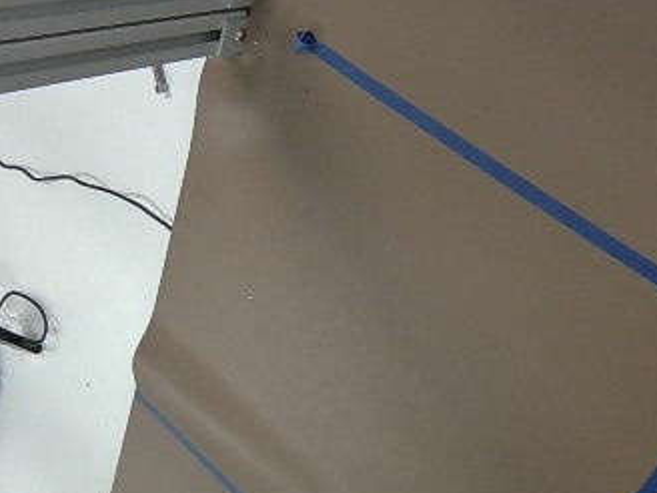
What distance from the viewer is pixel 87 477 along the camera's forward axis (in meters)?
1.189

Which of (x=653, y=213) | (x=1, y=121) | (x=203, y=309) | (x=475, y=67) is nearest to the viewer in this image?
(x=653, y=213)

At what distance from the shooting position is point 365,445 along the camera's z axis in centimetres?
67.0

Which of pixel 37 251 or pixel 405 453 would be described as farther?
pixel 37 251

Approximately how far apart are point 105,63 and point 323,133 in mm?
147

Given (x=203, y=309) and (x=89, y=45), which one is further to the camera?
(x=203, y=309)

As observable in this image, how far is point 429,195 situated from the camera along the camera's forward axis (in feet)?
1.867

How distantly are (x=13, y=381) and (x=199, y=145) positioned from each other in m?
0.696

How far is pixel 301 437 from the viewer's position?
2.347 feet

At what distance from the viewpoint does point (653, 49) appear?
1.499 feet

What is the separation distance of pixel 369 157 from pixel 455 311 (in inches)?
4.40

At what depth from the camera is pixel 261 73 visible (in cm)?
63.2

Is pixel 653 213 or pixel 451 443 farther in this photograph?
pixel 451 443

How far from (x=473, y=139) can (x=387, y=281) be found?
12.1 centimetres

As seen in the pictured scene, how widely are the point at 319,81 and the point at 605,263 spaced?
0.217 m

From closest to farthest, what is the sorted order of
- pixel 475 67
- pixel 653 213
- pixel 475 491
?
1. pixel 653 213
2. pixel 475 67
3. pixel 475 491

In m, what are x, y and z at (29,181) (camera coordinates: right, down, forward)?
(-0.345, -0.075, 1.070)

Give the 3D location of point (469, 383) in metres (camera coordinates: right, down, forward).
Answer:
(0.090, 0.088, 0.590)

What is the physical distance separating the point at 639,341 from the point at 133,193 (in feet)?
1.914

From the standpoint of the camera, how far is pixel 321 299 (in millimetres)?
656

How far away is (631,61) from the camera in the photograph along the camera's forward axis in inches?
18.33

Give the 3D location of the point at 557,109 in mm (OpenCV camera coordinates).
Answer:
(122, -73, 499)

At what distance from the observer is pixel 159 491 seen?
880 millimetres
